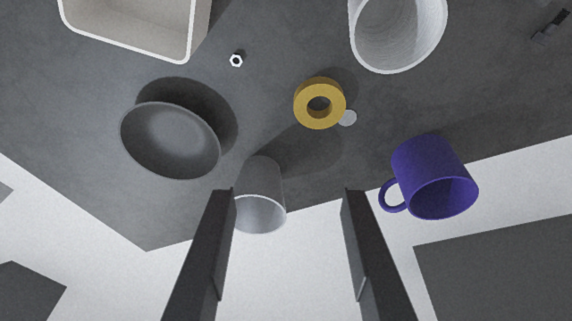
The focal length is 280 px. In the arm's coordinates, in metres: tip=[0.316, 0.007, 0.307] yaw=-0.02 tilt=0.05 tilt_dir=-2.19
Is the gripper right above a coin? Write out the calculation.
Coin: pixel (348, 118)
Spot straight below the gripper: (293, 24)
Offset right in the picture: about 0.074 m
Offset up in the picture: about -0.115 m
Picture right, in the arm's axes = (cos(yaw), sin(yaw)) = (cos(-0.02), sin(-0.02)) = (1.000, -0.020)
Picture up, in the arm's axes = (-sin(yaw), cos(yaw)) = (0.020, 1.000)
Move = offset right * picture right + offset up * picture up = 0.074 * (1.000, -0.020) + (-0.115) * (0.020, 1.000) = (0.072, -0.116) m
New position = tip + move = (0.316, 0.007) + (0.072, -0.116) = (0.388, -0.109) m
Distance to move = sqrt(0.072^2 + (-0.116)^2) = 0.137 m
Lined up (within 0.02 m)? 0.137 >= 0.02, so no
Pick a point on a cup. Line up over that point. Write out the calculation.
Cup: pixel (395, 32)
Spot straight below the gripper: (293, 24)
Offset right in the picture: about 0.097 m
Offset up in the picture: about 0.004 m
Picture right, in the arm's axes = (cos(yaw), sin(yaw)) = (cos(-0.02), sin(-0.02)) = (1.000, -0.020)
Picture up, in the arm's axes = (-sin(yaw), cos(yaw)) = (0.020, 1.000)
Move = offset right * picture right + offset up * picture up = 0.097 * (1.000, -0.020) + 0.004 * (0.020, 1.000) = (0.097, 0.002) m
New position = tip + move = (0.316, 0.007) + (0.097, 0.002) = (0.413, 0.009) m
Distance to move = sqrt(0.097^2 + 0.002^2) = 0.097 m
Already lined up (within 0.02 m)? 0.097 >= 0.02, so no
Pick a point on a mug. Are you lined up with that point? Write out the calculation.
Mug: pixel (424, 168)
Spot straight below the gripper: (293, 24)
Offset right in the picture: about 0.165 m
Offset up in the picture: about -0.148 m
Picture right, in the arm's axes = (cos(yaw), sin(yaw)) = (cos(-0.02), sin(-0.02)) = (1.000, -0.020)
Picture up, in the arm's axes = (-sin(yaw), cos(yaw)) = (0.020, 1.000)
Move = offset right * picture right + offset up * picture up = 0.165 * (1.000, -0.020) + (-0.148) * (0.020, 1.000) = (0.162, -0.151) m
New position = tip + move = (0.316, 0.007) + (0.162, -0.151) = (0.478, -0.144) m
Distance to move = sqrt(0.162^2 + (-0.151)^2) = 0.221 m
Lined up (within 0.02 m)? 0.221 >= 0.02, so no
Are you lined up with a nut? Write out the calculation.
Nut: pixel (233, 61)
Spot straight below the gripper: (293, 24)
Offset right in the picture: about -0.068 m
Offset up in the picture: about -0.040 m
Picture right, in the arm's axes = (cos(yaw), sin(yaw)) = (cos(-0.02), sin(-0.02)) = (1.000, -0.020)
Picture up, in the arm's axes = (-sin(yaw), cos(yaw)) = (0.020, 1.000)
Move = offset right * picture right + offset up * picture up = -0.068 * (1.000, -0.020) + (-0.040) * (0.020, 1.000) = (-0.069, -0.039) m
New position = tip + move = (0.316, 0.007) + (-0.069, -0.039) = (0.247, -0.032) m
Distance to move = sqrt((-0.069)^2 + (-0.039)^2) = 0.079 m
Lined up (within 0.02 m)? 0.079 >= 0.02, so no
